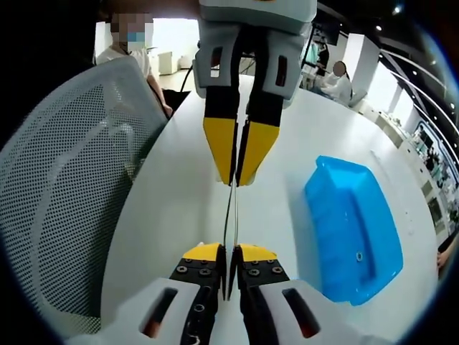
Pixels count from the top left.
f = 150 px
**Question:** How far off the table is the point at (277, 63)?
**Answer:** 13.7 cm

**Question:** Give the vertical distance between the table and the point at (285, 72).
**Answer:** 13.2 cm

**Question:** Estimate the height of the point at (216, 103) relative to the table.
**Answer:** 10.6 cm

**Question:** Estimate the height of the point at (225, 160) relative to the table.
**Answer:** 7.5 cm

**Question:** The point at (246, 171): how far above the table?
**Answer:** 7.0 cm

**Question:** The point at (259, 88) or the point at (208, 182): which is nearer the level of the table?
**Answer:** The point at (208, 182)

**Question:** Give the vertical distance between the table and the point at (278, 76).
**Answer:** 12.8 cm

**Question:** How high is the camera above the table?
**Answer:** 14.5 cm

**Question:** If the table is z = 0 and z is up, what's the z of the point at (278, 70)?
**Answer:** 13.2 cm

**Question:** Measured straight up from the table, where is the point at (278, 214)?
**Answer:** 0.0 cm

